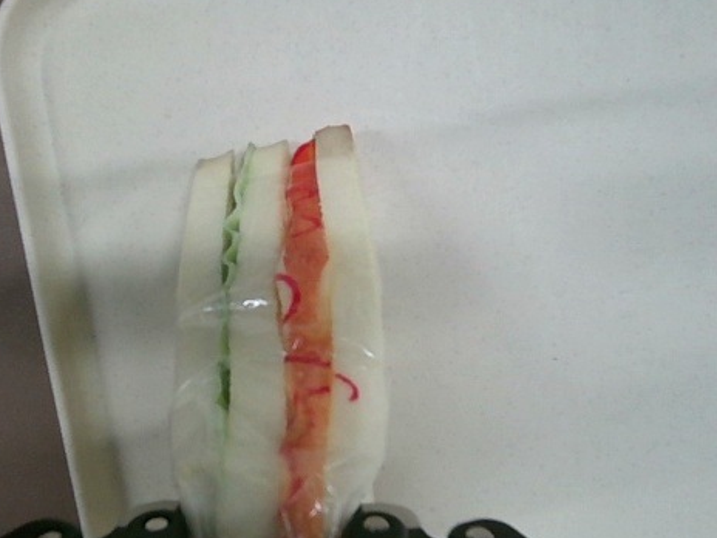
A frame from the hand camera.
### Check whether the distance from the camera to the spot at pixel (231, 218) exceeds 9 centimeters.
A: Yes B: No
A

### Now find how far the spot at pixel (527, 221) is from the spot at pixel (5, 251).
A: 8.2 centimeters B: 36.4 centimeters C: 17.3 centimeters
C

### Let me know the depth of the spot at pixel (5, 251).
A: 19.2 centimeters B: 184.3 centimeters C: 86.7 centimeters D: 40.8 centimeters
A

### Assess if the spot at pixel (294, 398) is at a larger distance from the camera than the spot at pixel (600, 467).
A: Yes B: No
B

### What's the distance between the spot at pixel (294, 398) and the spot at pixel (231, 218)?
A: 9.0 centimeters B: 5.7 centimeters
B

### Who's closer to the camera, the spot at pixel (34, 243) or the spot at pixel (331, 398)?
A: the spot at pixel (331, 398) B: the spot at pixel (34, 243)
A

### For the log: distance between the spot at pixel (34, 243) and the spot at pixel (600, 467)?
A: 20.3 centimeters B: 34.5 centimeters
A

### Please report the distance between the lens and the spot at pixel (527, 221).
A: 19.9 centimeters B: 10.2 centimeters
A

